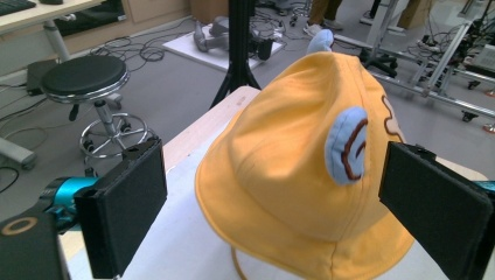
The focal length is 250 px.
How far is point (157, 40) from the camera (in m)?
2.417
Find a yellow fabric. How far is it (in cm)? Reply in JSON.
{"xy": [309, 224], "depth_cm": 17.2}
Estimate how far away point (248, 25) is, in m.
1.274
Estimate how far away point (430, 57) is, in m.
2.320
